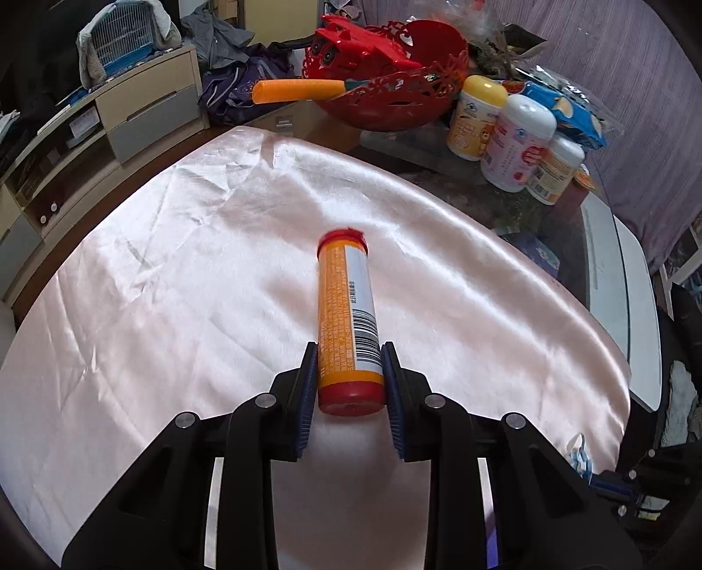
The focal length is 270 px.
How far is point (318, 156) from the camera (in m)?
0.219
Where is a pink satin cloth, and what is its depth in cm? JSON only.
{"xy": [181, 305], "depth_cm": 15.4}
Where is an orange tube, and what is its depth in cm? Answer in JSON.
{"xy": [352, 384], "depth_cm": 9.4}
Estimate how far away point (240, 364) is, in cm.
14.0
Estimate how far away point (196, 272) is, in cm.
16.8
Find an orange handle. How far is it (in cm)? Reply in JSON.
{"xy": [269, 90], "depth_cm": 18.1}
